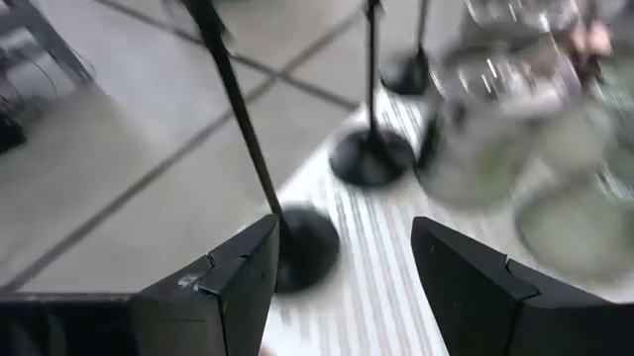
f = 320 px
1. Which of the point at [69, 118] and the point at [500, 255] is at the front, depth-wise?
The point at [500, 255]
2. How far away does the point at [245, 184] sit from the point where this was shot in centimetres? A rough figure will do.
155 cm
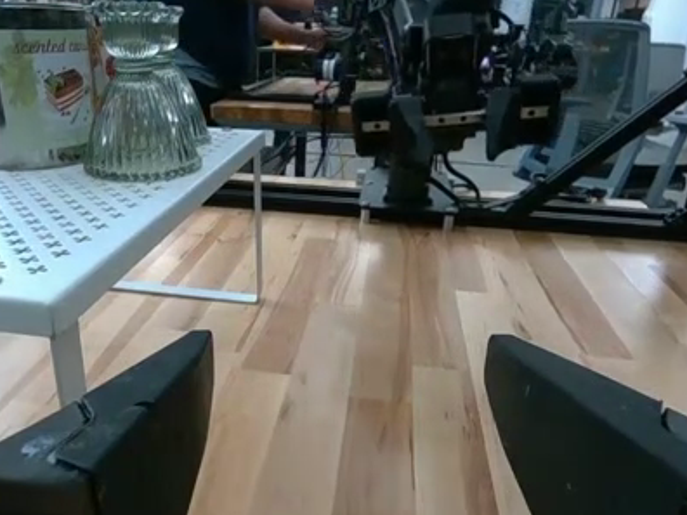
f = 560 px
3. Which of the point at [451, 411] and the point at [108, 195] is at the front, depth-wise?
The point at [108, 195]
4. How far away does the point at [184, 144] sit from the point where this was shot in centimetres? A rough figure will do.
33 cm
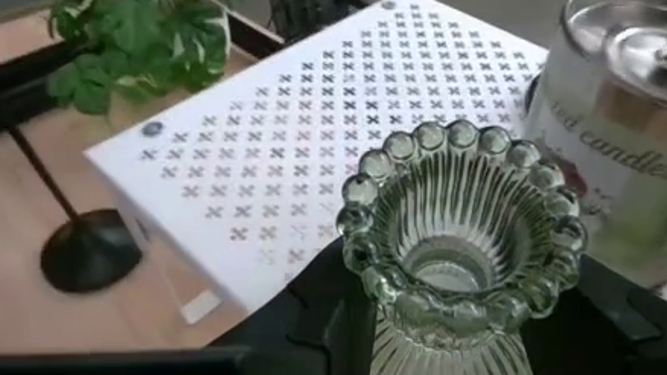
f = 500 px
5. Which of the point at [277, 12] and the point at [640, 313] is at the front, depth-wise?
The point at [640, 313]
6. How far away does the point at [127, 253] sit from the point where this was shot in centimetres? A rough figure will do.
38 cm
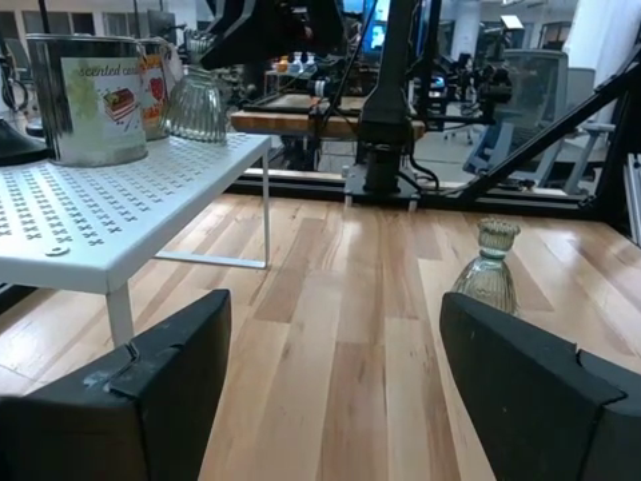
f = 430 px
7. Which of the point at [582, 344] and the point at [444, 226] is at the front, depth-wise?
The point at [582, 344]
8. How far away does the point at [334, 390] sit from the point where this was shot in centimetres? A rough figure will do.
33 cm
